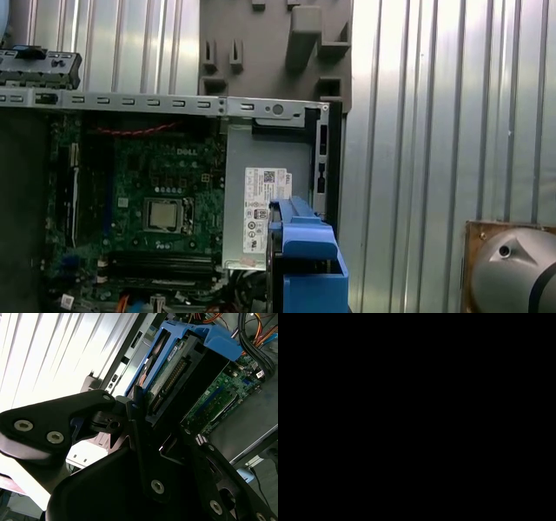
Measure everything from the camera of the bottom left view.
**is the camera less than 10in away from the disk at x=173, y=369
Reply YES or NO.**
YES

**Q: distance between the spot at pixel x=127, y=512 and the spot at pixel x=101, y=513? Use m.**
0.009m

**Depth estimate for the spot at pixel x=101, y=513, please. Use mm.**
57mm

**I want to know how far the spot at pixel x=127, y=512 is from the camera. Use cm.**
6.1cm

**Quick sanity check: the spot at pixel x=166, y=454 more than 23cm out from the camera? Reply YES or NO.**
NO

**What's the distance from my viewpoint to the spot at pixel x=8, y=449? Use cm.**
6.6cm

